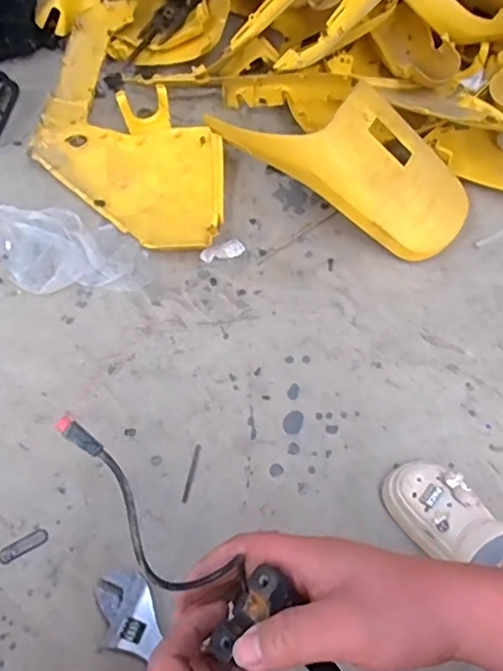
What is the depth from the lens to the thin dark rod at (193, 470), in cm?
87.9
